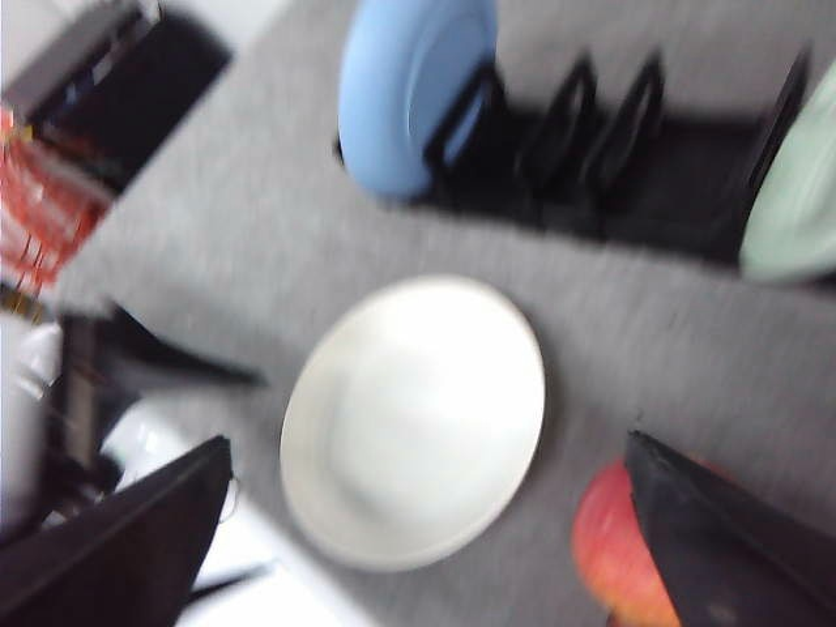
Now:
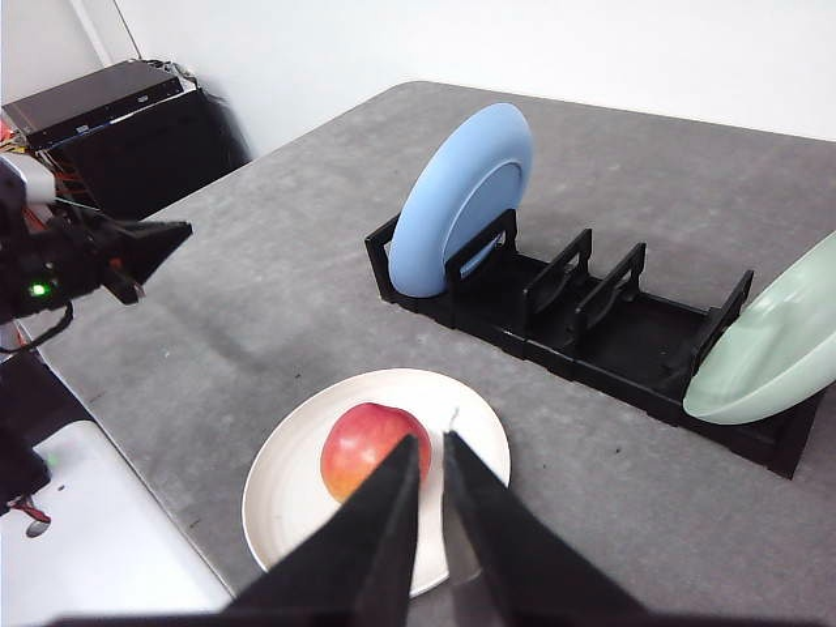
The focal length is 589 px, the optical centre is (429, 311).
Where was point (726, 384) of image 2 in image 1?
[799, 205]
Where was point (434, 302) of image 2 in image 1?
[428, 196]
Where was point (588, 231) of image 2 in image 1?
[585, 53]
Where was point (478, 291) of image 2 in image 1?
[478, 166]
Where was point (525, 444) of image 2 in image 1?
[561, 340]
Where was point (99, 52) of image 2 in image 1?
[63, 8]
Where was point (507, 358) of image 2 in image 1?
[525, 239]
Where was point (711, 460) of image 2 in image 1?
[789, 309]
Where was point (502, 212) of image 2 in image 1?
[476, 61]
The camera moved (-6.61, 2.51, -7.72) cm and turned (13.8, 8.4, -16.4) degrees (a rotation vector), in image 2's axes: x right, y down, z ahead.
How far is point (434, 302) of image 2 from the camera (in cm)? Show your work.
In image 1: (428, 196)
Lens distortion: small
Without the rotation = (428, 196) rotated by (-13.8, -8.4, 16.4) degrees = (355, 329)
Parallax in x = 355 − 434 = -79 px
Pixels from centre = 355 − 429 = -74 px
Depth = (focal length × move right − pixels from centre × move ahead) / parallax = (589 × (-6.61) − (-74) × (-7.72)) / (-79) = (-3893.29 − 571.28) / (-79) = -4464.57 / (-79) = 56.5 cm
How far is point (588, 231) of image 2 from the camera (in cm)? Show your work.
In image 1: (585, 53)
Lens distortion: small
Without the rotation = (585, 53) rotated by (-13.8, -8.4, 16.4) degrees = (530, 249)
Parallax in x = 530 − 588 = -58 px
Pixels from centre = 530 − 429 = 101 px
Depth = (focal length × move right − pixels from centre × move ahead) / parallax = (589 × (-6.61) − 101 × (-7.72)) / (-58) = (-3893.29 − (-779.72)) / (-58) = -3113.57 / (-58) = 53.7 cm
